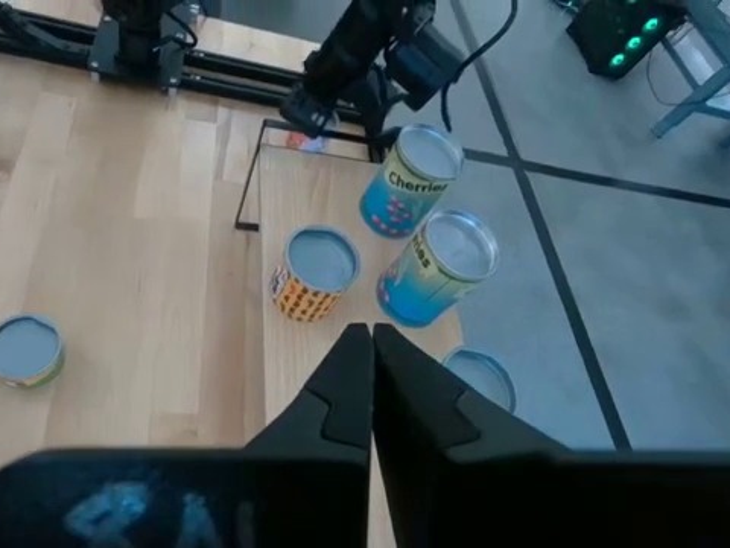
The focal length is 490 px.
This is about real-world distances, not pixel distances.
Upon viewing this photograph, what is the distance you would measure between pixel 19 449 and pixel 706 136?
13.367ft

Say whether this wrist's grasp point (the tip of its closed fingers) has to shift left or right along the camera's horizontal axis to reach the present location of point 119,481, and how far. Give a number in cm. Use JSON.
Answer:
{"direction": "left", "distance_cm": 1.6}

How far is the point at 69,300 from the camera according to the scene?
0.50 meters

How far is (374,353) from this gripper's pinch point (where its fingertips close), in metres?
0.02

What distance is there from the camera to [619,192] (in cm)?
267.8

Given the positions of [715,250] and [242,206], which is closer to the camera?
[242,206]

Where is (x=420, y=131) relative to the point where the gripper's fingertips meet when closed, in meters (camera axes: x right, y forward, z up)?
(0.052, 0.366, 0.154)

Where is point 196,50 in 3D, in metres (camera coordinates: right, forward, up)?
(-0.266, 0.747, 0.353)

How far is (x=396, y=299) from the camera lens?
1.495ft

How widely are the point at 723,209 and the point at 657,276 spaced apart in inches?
37.42

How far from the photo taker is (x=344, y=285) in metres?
0.40

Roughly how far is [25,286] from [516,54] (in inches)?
125.37

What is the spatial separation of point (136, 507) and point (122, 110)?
2.445 ft

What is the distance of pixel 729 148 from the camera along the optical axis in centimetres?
343.7

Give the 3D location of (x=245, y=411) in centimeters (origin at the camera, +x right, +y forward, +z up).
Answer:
(-12.9, 51.8, -14.8)

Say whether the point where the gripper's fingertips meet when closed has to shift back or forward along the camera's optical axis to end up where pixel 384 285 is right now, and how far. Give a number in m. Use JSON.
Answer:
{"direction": "forward", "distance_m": 0.359}

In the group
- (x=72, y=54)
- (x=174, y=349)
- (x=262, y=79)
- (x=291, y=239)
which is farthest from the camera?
(x=262, y=79)

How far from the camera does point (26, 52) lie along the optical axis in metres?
0.63

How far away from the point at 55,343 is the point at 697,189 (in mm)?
3393

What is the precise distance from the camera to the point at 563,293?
2104mm

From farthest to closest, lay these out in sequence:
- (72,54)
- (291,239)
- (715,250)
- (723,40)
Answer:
(723,40) > (715,250) > (72,54) > (291,239)

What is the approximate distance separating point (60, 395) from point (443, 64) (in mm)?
517

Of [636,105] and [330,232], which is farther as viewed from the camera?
[636,105]

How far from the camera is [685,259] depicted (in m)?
2.56

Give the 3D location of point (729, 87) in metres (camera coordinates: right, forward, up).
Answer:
(2.404, 3.496, 1.240)

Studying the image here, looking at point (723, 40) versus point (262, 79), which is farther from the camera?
point (723, 40)

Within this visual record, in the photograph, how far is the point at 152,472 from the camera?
0.105 ft
